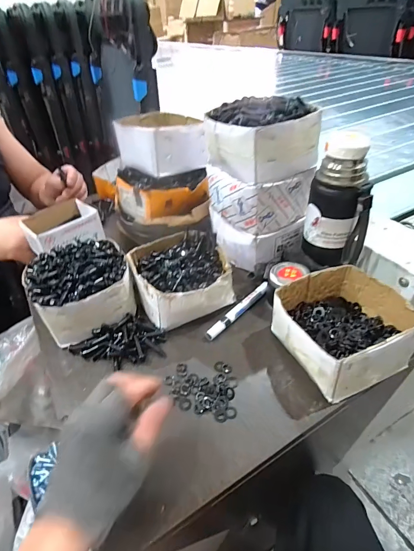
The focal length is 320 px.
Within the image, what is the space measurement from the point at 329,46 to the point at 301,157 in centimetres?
229.6

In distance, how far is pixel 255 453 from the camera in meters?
0.342

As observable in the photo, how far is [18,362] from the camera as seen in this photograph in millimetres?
659

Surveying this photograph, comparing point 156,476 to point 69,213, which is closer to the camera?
point 156,476

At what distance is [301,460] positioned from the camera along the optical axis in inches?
19.52

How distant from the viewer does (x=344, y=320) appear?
0.452 metres

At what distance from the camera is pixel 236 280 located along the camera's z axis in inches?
24.14

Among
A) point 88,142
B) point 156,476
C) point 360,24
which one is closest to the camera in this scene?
point 156,476

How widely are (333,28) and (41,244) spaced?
8.121ft

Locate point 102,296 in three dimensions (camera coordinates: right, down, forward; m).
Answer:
(-0.147, 0.030, 0.453)

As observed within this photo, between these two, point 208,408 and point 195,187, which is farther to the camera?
point 195,187

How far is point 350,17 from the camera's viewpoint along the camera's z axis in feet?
6.582

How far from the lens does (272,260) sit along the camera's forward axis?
0.563 meters

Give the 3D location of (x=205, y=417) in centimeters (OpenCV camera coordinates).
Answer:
(-0.1, 16.9, 37.6)

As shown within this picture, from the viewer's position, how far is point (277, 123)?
1.413ft

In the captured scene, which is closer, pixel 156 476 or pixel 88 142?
pixel 156 476

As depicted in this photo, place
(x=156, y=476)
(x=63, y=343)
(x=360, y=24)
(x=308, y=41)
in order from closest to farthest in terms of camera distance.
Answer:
(x=156, y=476) → (x=63, y=343) → (x=360, y=24) → (x=308, y=41)

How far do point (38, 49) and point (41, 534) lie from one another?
177.0cm

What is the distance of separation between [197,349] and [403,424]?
0.867 m

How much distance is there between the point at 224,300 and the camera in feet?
1.624

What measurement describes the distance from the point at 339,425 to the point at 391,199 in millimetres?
445

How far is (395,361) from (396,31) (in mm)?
2190

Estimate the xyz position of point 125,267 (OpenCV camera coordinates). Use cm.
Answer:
(-12.2, -1.1, 48.1)
